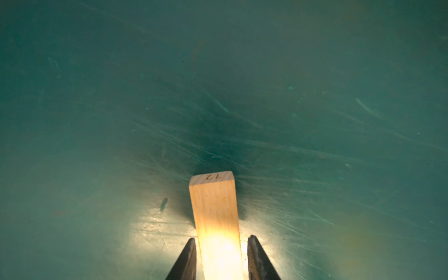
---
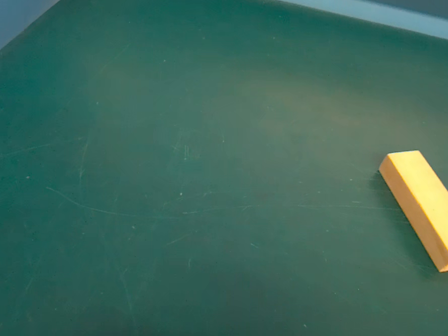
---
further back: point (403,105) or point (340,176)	Point (403,105)
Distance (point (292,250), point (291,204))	3.0 cm
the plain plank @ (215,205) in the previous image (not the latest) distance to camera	8.6 cm
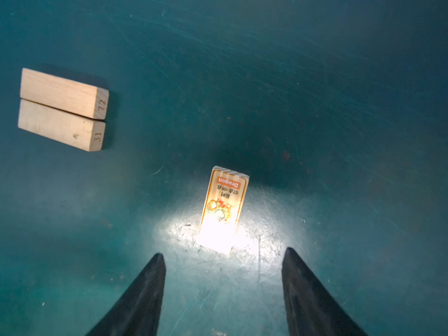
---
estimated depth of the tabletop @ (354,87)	13.8 cm
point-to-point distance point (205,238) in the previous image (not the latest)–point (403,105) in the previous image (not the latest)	20.7 cm
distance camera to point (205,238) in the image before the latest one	18.8 cm
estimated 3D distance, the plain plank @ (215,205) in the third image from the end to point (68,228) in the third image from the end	10.1 cm
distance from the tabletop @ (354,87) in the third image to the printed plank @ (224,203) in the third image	12.5 cm
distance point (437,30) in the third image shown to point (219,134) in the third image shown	16.2 cm
